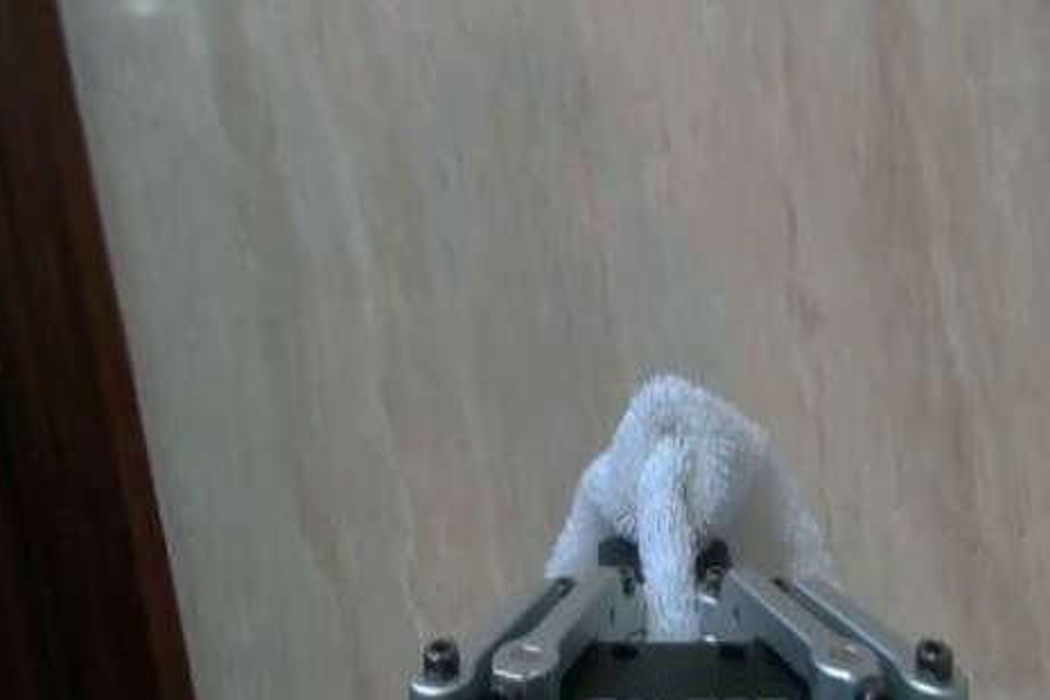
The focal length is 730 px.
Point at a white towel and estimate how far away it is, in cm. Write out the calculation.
Location: (689, 475)
Edges: (648, 621), (764, 433)
Size in pixels = sqrt((764 - 648)^2 + (621 - 433)^2) = 221 px
Actual size: about 5.6 cm
Depth = focal length * actual size / size in pixels = 730 * 5.6 / 221 = 18.5 cm
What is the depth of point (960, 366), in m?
0.35
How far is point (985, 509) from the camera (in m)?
0.36
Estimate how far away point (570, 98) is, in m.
0.36
